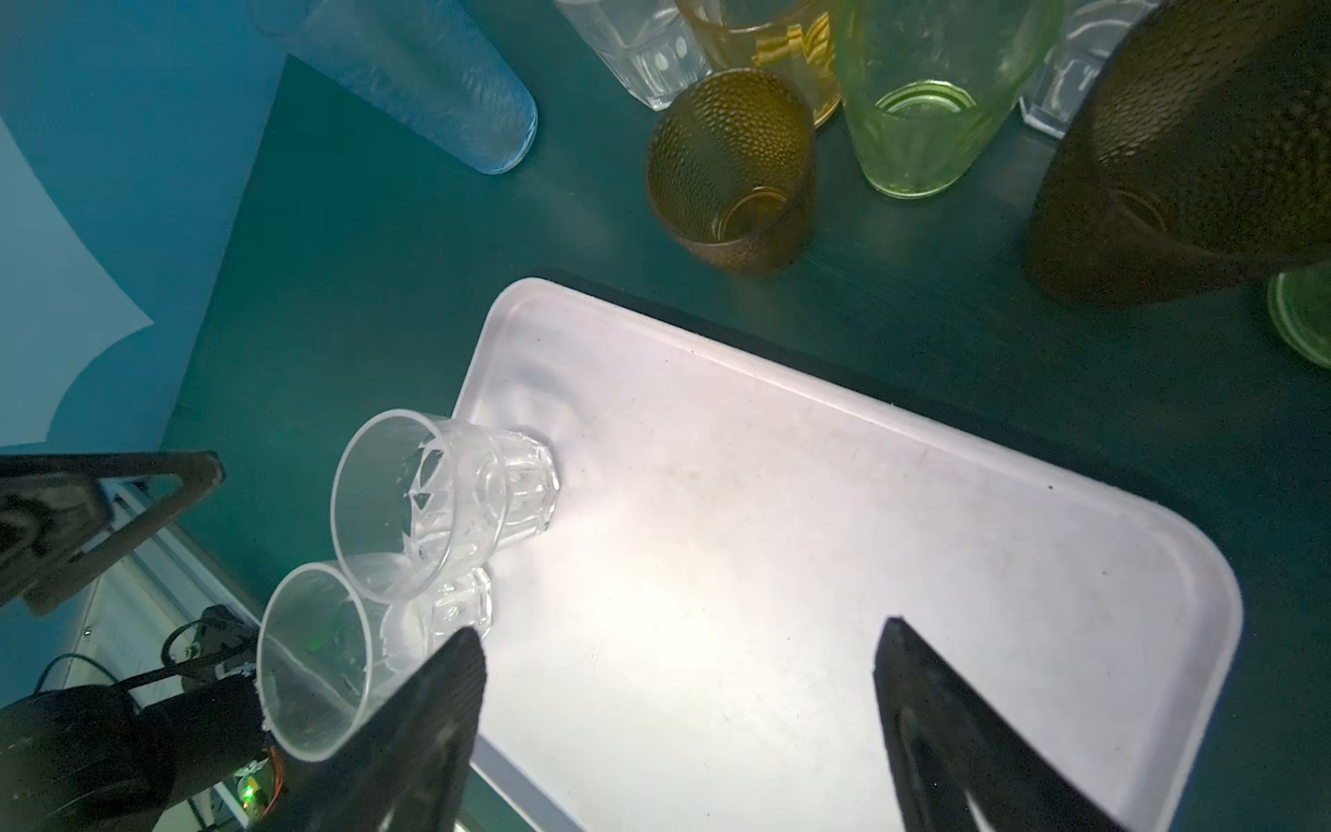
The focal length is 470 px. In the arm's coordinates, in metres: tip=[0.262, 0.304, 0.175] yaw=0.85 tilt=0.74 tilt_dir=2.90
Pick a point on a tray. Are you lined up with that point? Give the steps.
Tray: pixel (769, 512)
Where the gripper would land if lowered vertically: (780, 541)
Error right in the picture ≈ -0.005 m
Error up in the picture ≈ 0.014 m
Picture right, in the arm's axes = (cos(yaw), sin(yaw)) = (cos(0.85), sin(0.85)) = (0.660, 0.751)
Picture up, in the arm's axes = (-sin(yaw), cos(yaw)) = (-0.751, 0.660)
Move = error right * picture right + error up * picture up = -0.005 * (0.660, 0.751) + 0.014 * (-0.751, 0.660) = (-0.014, 0.005) m
New position = tip + move = (0.262, 0.304) + (-0.014, 0.005) = (0.248, 0.309) m
Distance to move = sqrt((-0.014)^2 + 0.005^2) = 0.015 m
Lined up (within 0.02 m)? 0.015 < 0.02, so yes
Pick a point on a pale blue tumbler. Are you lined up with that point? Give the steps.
Pale blue tumbler: pixel (409, 53)
Where the gripper would land if lowered vertically: (780, 541)
Error right in the picture ≈ -0.168 m
Error up in the picture ≈ 0.235 m
Picture right, in the arm's axes = (cos(yaw), sin(yaw)) = (cos(0.85), sin(0.85)) = (0.660, 0.751)
Picture up, in the arm's axes = (-sin(yaw), cos(yaw)) = (-0.751, 0.660)
Move = error right * picture right + error up * picture up = -0.168 * (0.660, 0.751) + 0.235 * (-0.751, 0.660) = (-0.287, 0.029) m
New position = tip + move = (0.262, 0.304) + (-0.287, 0.029) = (-0.025, 0.333) m
Distance to move = sqrt((-0.287)^2 + 0.029^2) = 0.288 m
Lined up (within 0.02 m)? 0.288 >= 0.02, so no
